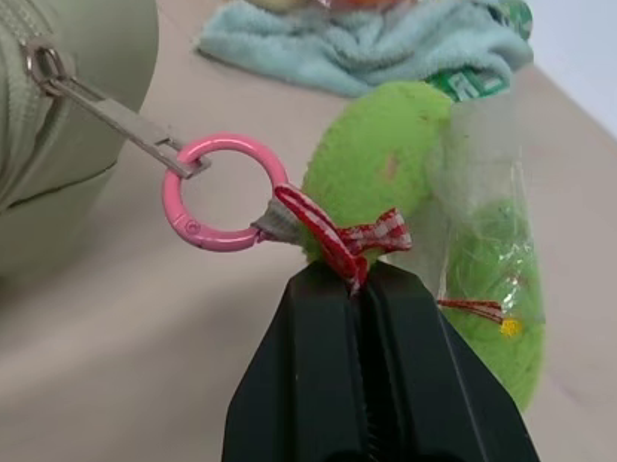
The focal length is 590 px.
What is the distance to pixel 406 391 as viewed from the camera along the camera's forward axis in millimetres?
66

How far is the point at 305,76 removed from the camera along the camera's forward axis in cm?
37.0

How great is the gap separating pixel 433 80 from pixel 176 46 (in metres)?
0.169

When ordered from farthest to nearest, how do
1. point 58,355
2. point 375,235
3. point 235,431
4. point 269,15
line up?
1. point 269,15
2. point 58,355
3. point 375,235
4. point 235,431

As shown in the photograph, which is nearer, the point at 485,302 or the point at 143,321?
the point at 485,302

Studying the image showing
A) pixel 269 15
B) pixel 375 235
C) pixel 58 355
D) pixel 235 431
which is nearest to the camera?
pixel 235 431

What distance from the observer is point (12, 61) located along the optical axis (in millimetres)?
119

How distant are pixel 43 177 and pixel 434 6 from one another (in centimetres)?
30.6

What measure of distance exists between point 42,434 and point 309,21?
0.941 ft

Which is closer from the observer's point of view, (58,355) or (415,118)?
(415,118)

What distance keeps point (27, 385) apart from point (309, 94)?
0.244 metres

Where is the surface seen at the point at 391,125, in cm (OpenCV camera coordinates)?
(1.7, -2.1, 11.6)

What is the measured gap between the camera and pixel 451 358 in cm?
7.0

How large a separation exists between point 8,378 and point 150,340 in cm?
5.1

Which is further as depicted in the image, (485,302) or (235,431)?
(485,302)

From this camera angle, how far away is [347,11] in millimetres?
373

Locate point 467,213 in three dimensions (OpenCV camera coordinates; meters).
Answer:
(0.031, -0.003, 0.114)

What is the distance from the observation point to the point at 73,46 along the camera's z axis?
0.129 meters

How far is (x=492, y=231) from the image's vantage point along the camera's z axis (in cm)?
11.4

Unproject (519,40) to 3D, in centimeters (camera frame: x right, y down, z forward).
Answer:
(15.7, -14.1, 43.5)

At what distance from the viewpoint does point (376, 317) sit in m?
0.077

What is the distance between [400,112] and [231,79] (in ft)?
0.791

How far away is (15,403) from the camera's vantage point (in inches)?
7.39
